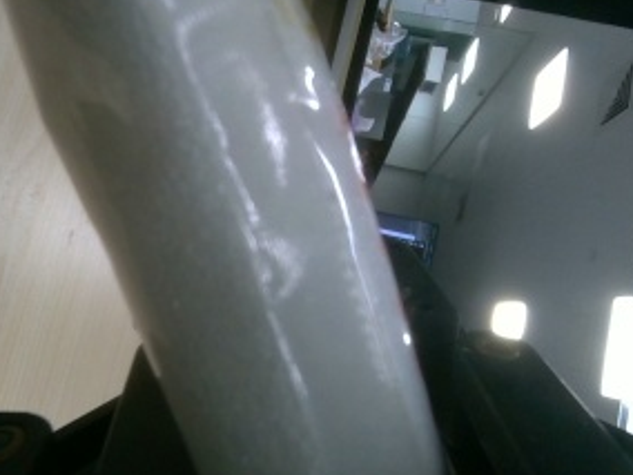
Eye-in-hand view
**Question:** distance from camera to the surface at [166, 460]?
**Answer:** Relative to the camera, the surface at [166, 460] sits at a depth of 5.6 centimeters.

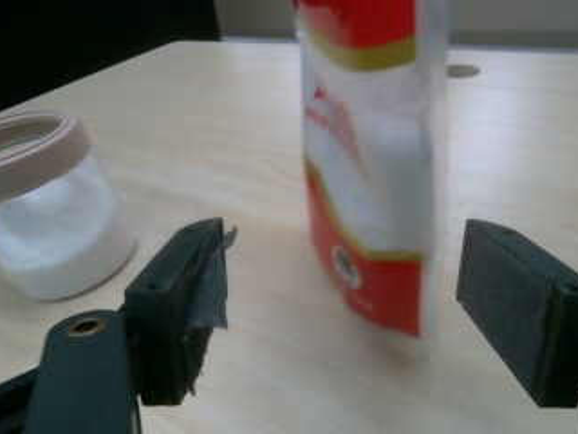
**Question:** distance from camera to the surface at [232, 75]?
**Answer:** Relative to the camera, the surface at [232, 75] sits at a depth of 53.2 centimeters.

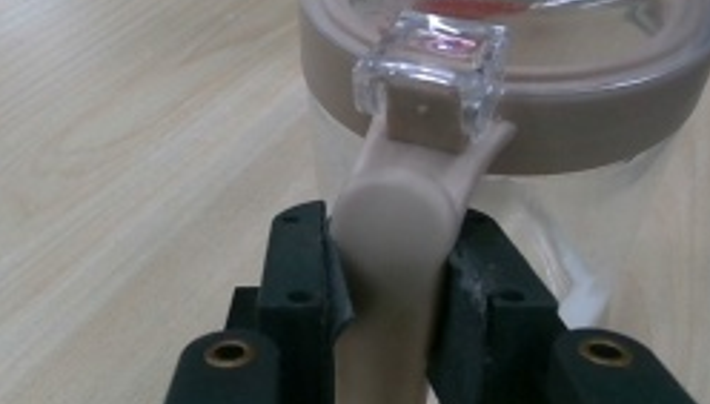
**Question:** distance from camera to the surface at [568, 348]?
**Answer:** Relative to the camera, the surface at [568, 348] sits at a depth of 7.3 centimeters.

